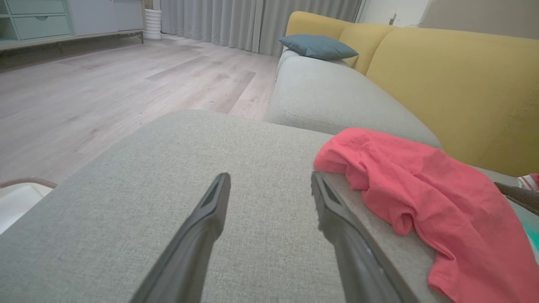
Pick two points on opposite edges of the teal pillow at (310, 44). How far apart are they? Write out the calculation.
Real size ~ 65.3 cm
Endpoints: (280, 38), (357, 55)
Apparent size = sqrt((357 - 280)**2 + (55 - 38)**2) = 79 px
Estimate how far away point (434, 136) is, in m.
0.667
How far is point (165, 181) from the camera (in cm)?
24.8
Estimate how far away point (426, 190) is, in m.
0.215
